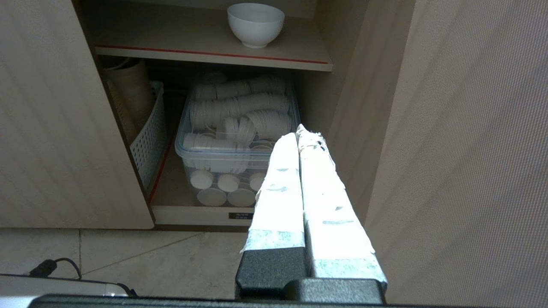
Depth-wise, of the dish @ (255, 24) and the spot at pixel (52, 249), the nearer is the dish @ (255, 24).
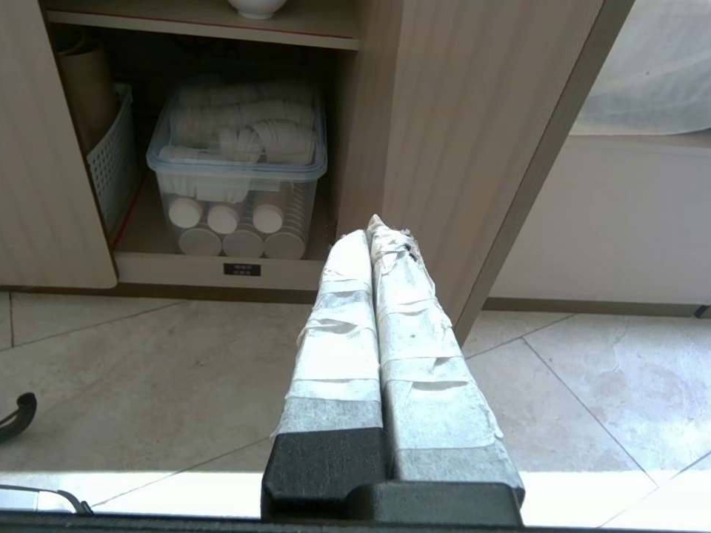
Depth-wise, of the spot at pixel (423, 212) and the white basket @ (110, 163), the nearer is the spot at pixel (423, 212).
